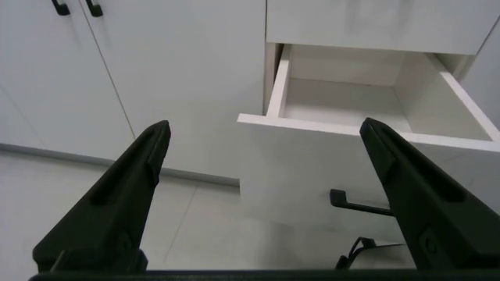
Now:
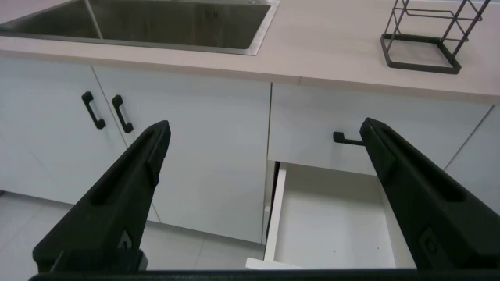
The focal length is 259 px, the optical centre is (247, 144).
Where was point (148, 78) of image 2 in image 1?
out of view
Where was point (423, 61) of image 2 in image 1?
out of view
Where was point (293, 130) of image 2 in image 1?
out of view
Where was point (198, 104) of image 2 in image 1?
out of view
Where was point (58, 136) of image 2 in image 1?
[18, 41]
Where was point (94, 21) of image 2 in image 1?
out of view
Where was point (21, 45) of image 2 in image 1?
out of view
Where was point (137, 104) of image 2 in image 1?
out of view
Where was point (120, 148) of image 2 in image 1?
[91, 50]
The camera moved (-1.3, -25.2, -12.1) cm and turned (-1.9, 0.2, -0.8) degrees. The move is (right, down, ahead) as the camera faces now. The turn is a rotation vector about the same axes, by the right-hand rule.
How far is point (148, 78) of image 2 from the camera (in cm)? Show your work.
In image 1: out of view, so can't triangulate
Depth by eye ≈ 53.1 cm
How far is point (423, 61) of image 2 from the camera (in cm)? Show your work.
In image 1: out of view, so can't triangulate
Depth by eye ≈ 48.7 cm
